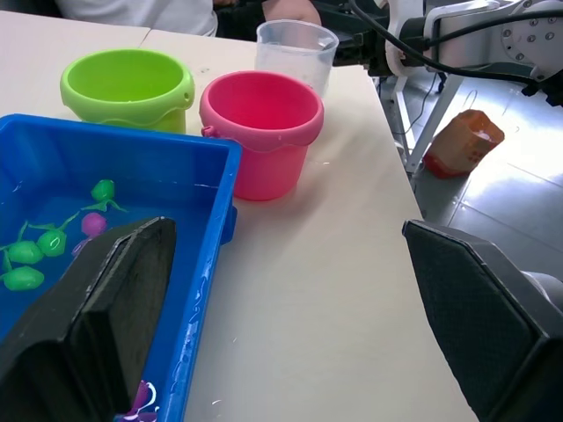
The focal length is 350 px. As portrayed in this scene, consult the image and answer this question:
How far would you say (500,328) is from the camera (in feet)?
0.205

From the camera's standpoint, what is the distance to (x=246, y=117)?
1.249 feet

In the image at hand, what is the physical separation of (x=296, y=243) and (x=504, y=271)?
0.870 ft

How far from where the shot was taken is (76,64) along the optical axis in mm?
327

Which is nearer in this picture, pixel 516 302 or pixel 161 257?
pixel 516 302

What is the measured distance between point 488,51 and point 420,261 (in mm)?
326

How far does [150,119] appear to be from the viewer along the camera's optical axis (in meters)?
0.317

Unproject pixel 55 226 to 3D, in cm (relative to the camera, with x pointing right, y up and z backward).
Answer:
(-19.0, -1.0, -28.9)

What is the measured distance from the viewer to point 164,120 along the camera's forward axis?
326mm

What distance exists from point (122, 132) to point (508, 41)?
0.354 metres

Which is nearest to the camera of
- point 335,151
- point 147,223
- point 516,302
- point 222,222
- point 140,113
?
point 516,302

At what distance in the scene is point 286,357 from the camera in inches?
9.87

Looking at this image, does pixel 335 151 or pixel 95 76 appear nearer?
pixel 95 76

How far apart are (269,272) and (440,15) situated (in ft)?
0.993

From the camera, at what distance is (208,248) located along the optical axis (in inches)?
8.72

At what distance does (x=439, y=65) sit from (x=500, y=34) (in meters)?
0.056

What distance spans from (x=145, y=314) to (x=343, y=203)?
12.69 inches

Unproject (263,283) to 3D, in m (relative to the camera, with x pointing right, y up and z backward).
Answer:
(-0.014, -0.059, -0.293)

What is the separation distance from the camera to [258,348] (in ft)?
0.827

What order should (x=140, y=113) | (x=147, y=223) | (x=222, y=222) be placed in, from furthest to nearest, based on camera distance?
(x=140, y=113) → (x=222, y=222) → (x=147, y=223)

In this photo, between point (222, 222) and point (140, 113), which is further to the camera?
point (140, 113)

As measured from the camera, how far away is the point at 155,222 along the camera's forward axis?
86 millimetres

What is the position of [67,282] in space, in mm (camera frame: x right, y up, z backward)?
(-38, -12, -61)
